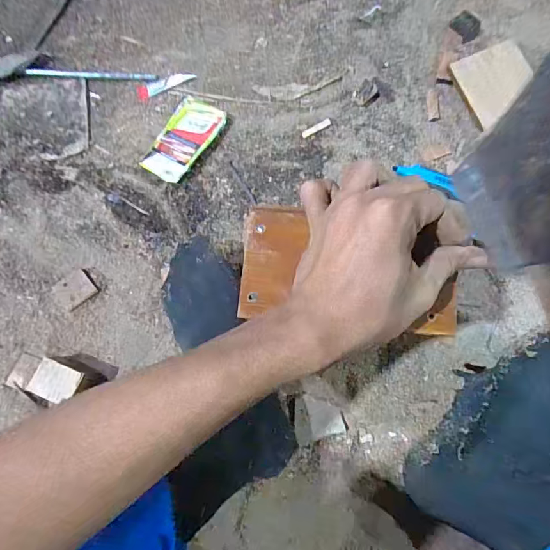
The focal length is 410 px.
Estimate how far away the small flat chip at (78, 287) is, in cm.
45.9
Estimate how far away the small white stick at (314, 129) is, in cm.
49.9
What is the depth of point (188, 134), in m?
0.481
